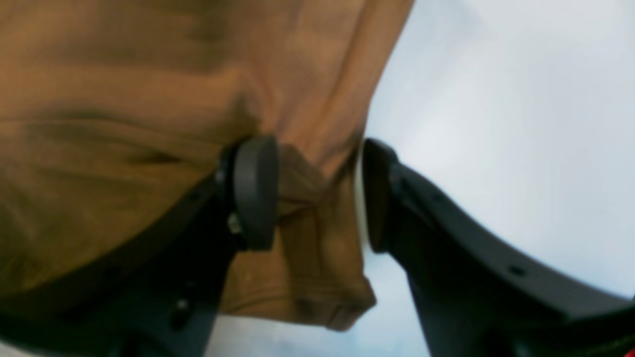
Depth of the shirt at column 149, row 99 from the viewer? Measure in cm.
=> 10.9 cm
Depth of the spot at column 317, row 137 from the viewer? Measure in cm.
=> 11.6 cm
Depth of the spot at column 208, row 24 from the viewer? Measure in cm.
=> 11.0 cm
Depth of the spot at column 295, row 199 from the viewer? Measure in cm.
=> 12.0 cm
